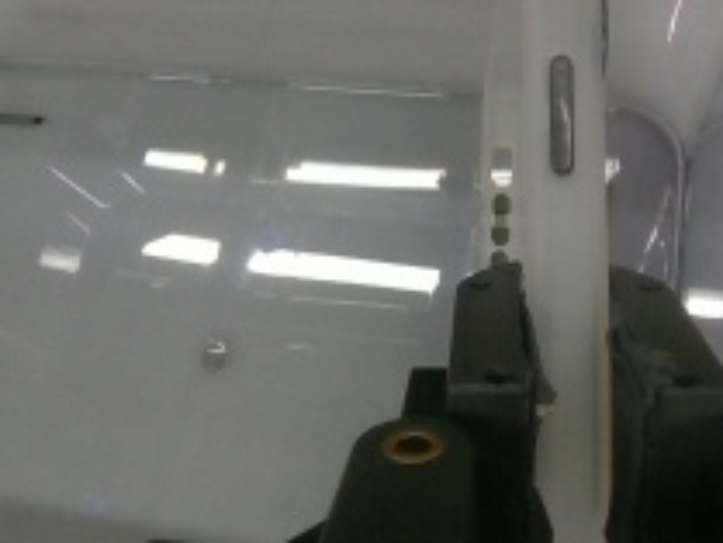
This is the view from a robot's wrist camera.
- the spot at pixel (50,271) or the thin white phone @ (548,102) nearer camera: The thin white phone @ (548,102).
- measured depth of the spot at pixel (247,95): 0.226 meters.
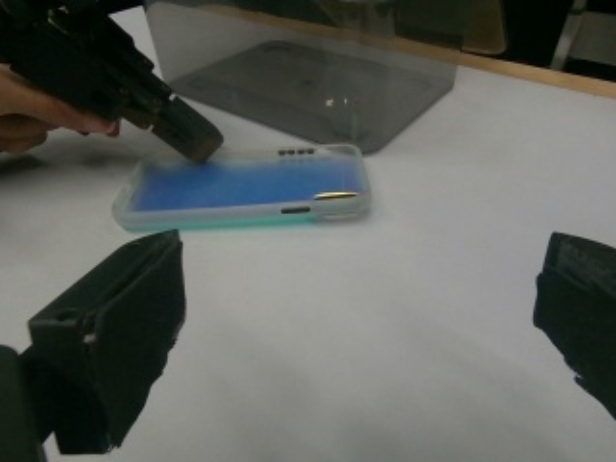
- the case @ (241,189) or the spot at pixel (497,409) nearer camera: The spot at pixel (497,409).
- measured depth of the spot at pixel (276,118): 0.314 meters.
